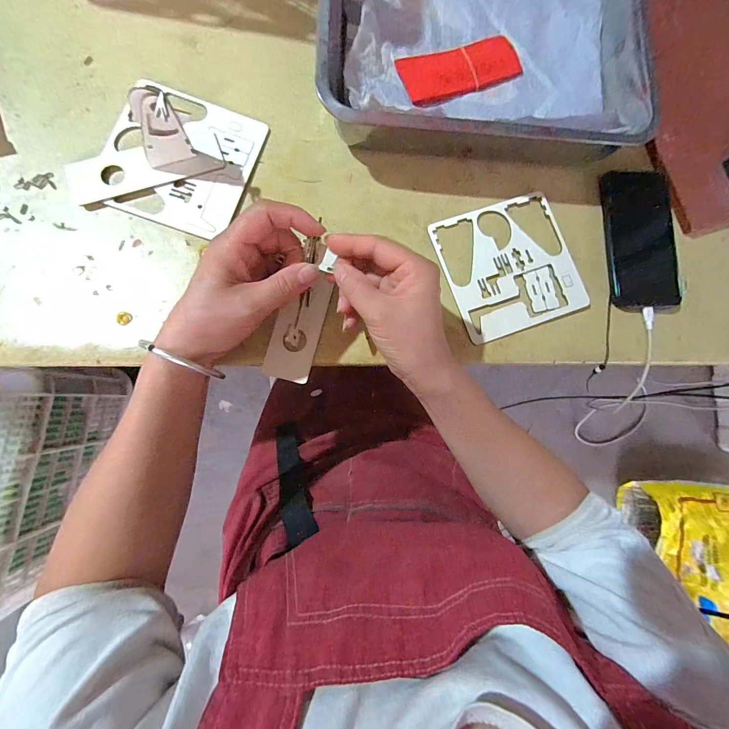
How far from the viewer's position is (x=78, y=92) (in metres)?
0.36

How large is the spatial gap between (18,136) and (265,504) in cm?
49.0

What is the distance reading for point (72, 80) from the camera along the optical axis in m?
0.36

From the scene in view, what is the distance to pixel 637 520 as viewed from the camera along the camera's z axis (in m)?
1.08

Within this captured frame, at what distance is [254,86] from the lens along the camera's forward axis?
0.38 metres

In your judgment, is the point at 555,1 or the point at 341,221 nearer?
the point at 341,221

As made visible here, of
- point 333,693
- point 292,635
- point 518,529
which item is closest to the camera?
point 333,693

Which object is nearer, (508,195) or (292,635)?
(292,635)

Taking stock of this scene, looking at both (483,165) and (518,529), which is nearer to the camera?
(518,529)

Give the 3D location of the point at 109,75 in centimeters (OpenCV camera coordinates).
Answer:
(-26.9, -30.7, 36.7)

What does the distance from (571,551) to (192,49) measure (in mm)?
626

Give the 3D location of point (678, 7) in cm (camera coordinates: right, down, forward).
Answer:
(40.4, -45.9, 42.9)

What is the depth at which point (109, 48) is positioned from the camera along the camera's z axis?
1.218ft

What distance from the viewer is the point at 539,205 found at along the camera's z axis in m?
0.39

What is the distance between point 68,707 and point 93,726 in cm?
1.7

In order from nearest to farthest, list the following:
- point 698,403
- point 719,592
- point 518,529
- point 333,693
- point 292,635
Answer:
1. point 333,693
2. point 292,635
3. point 518,529
4. point 719,592
5. point 698,403

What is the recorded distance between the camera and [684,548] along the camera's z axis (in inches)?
40.68

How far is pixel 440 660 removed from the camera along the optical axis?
19.2cm

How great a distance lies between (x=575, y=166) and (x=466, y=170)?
129 mm

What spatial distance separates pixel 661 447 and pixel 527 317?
140.1 cm

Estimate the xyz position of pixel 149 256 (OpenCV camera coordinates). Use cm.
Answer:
(-21.5, -10.9, 34.8)

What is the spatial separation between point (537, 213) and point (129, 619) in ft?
1.71

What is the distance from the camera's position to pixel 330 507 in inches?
15.14
